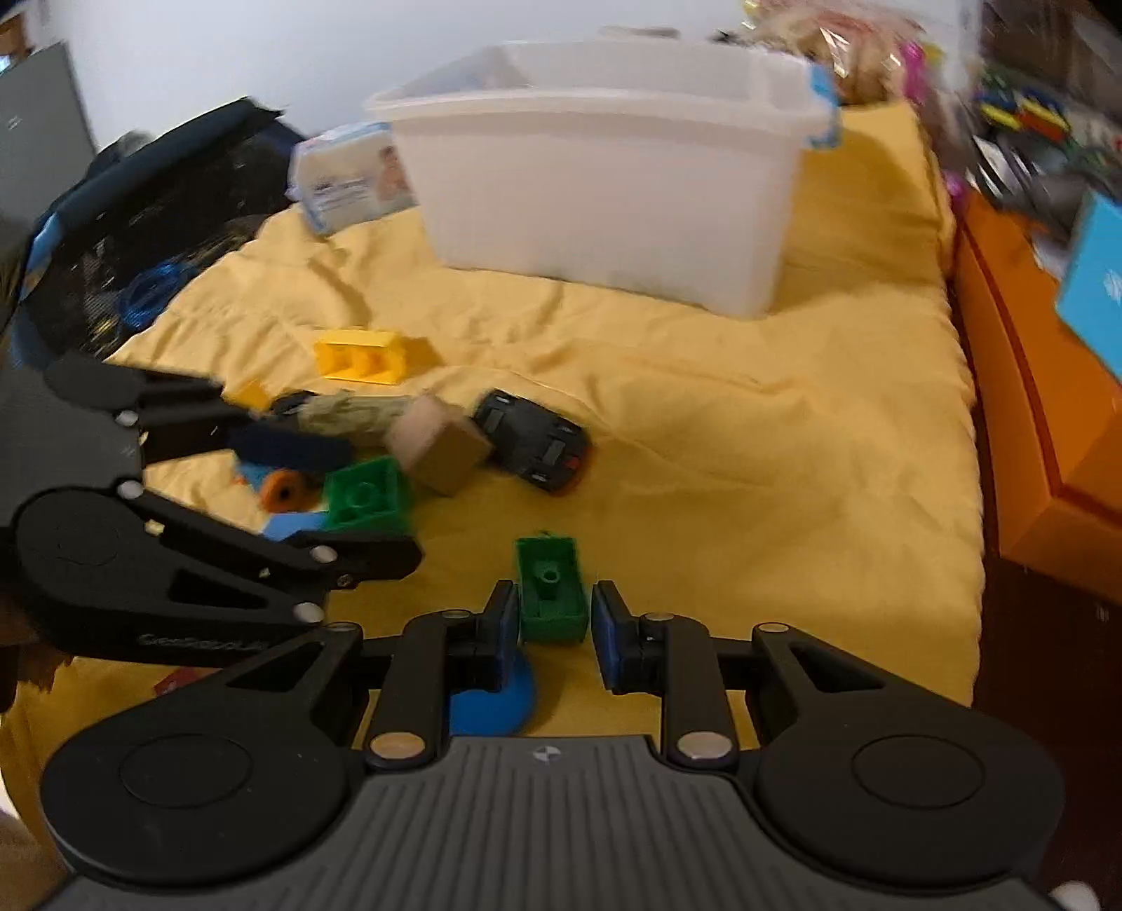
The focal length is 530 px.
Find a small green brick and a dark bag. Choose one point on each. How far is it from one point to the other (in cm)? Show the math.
Small green brick: pixel (551, 596), depth ≈ 16.1 cm
Dark bag: pixel (141, 232), depth ≈ 70.3 cm
Difference across the image ≈ 96.0 cm
Depth difference = 70.3 − 16.1 = 54.2 cm
Distance = √(difference across the image² + depth difference²) = √(96.0² + 54.2²) = 110.2 cm
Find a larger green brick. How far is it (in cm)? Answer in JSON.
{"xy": [365, 498], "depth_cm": 20.6}
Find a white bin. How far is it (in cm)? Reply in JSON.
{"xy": [611, 176], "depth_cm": 24.8}
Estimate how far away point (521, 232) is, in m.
0.309
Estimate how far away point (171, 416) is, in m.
0.149
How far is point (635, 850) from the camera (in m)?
0.041
